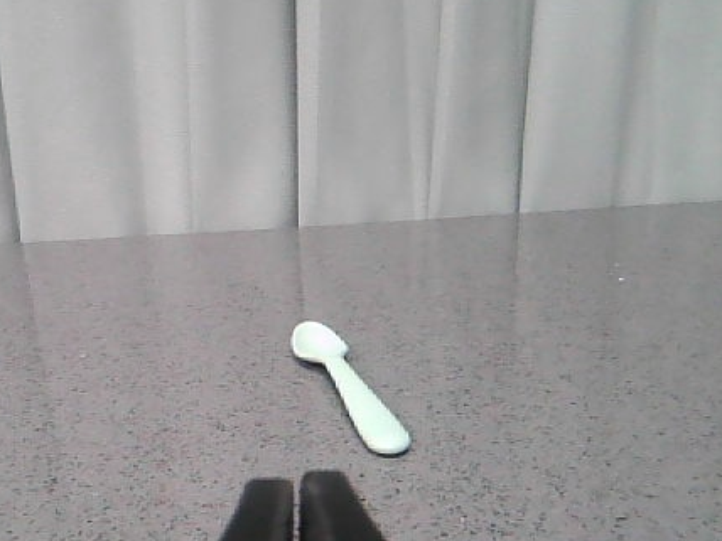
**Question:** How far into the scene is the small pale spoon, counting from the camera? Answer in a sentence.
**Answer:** The distance from the camera to the small pale spoon is 52 cm.

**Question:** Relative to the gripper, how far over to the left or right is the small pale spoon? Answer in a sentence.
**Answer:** The lateral shift required before the jaws line up with the small pale spoon is 2 cm to the right.

